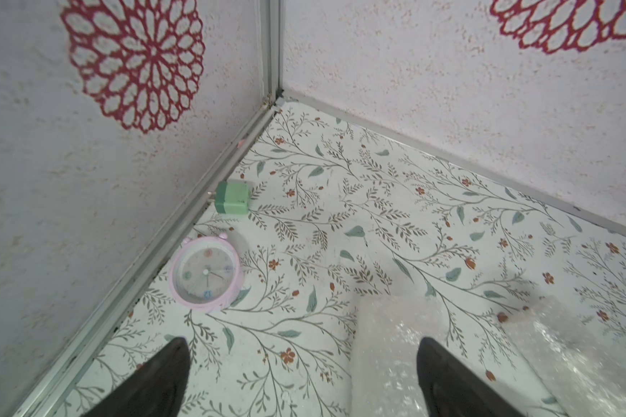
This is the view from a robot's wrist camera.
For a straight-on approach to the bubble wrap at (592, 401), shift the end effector 11.5 inches right and 7.2 inches down.
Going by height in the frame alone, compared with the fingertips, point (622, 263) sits higher.
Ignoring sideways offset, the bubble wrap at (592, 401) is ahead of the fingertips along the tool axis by 3.0 inches.
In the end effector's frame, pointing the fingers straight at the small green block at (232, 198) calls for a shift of 4.1 inches left and 2.0 inches down.
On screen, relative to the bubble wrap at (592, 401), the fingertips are higher.
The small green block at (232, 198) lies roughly 11.0 inches from the fingertips.
